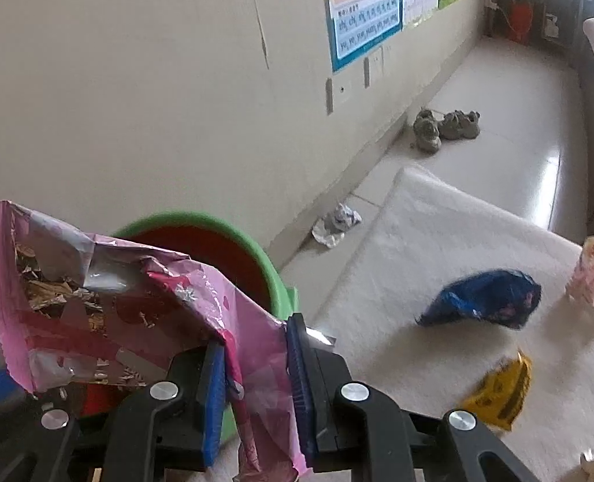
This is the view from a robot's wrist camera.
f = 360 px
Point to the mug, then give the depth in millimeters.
I can't find the mug in this picture.

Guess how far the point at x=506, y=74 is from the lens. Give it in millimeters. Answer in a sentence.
The distance between the lens and the point at x=506, y=74 is 1470mm.

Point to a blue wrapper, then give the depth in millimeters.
x=481, y=299, 268mm

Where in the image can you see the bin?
x=267, y=276

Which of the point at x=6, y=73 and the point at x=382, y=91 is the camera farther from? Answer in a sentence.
Of the point at x=6, y=73 and the point at x=382, y=91, the more distant from the viewpoint is the point at x=382, y=91.

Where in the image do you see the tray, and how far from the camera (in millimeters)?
I can't find the tray in this picture.

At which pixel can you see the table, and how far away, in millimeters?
x=429, y=228, 354mm

